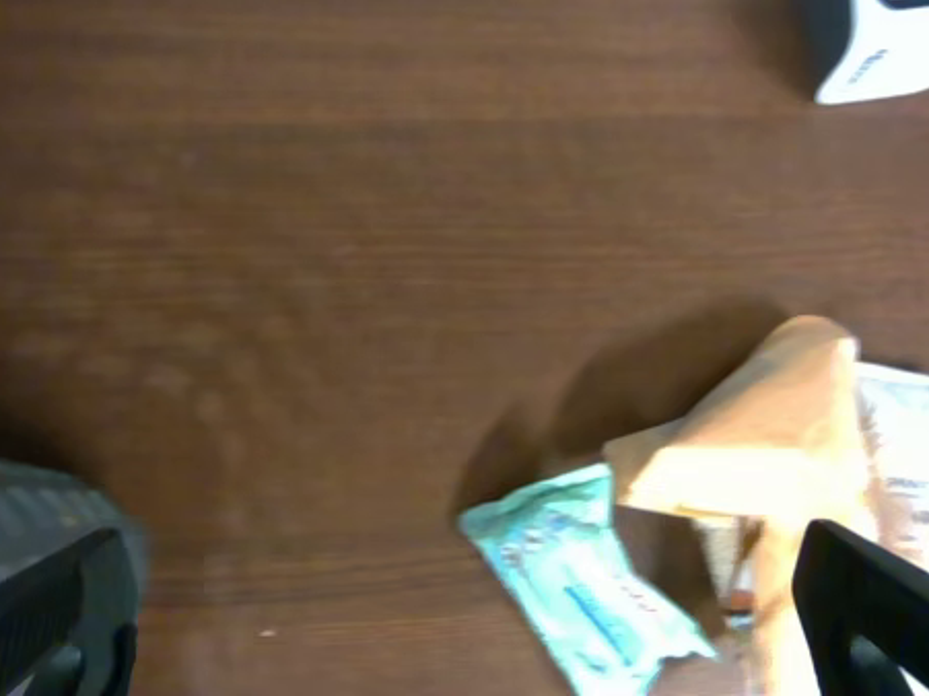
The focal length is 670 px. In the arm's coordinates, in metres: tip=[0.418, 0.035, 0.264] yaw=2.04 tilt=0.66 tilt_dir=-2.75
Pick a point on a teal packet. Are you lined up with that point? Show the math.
Teal packet: at (612, 627)
Spot straight below the gripper: (435, 489)
Offset right in the image ~ 0.087 m
Offset up in the image ~ -0.063 m
Image right, in the arm's axes = (cos(yaw), sin(yaw)) = (cos(2.04), sin(2.04)) = (-0.452, 0.892)
Image up, in the arm's axes = (-sin(yaw), cos(yaw)) = (-0.892, -0.452)
Move = offset right * image right + offset up * image up = 0.087 * (-0.452, 0.892) + (-0.063) * (-0.892, -0.452) = (0.017, 0.106) m
Goal = tip + move = (0.418, 0.035) + (0.017, 0.106) = (0.435, 0.141) m
Distance to move = sqrt(0.017**2 + 0.106**2) = 0.107 m
Lined up (within 0.02 m)? 0.107 >= 0.02, so no
